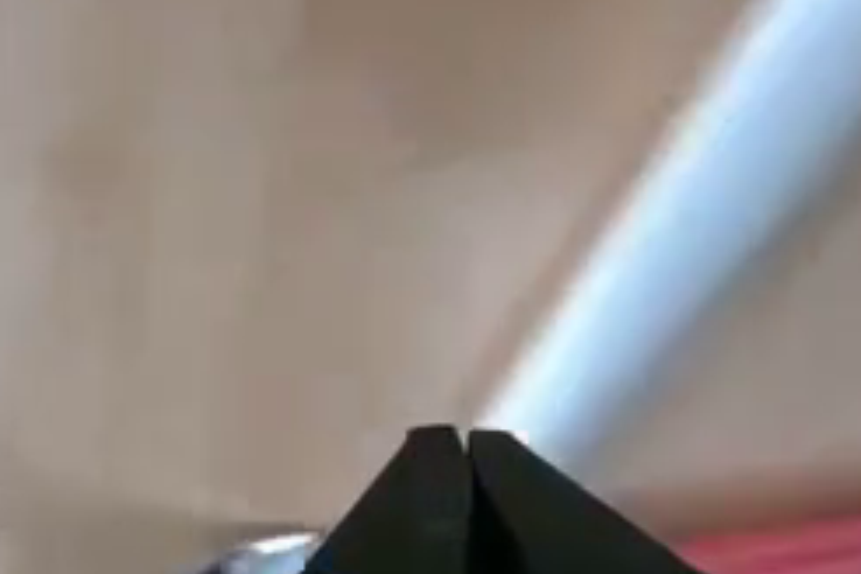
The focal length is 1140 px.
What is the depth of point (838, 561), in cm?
14.7
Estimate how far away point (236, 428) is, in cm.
15.6
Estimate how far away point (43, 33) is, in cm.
13.3
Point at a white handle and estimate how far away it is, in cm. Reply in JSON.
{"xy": [855, 8], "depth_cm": 12.0}
